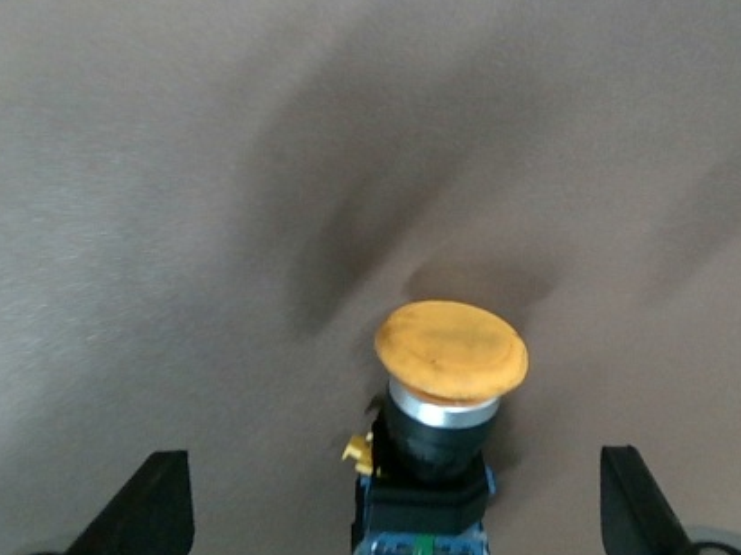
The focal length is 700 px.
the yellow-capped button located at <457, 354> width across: 37 millimeters
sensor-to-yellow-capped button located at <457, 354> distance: 169 millimeters
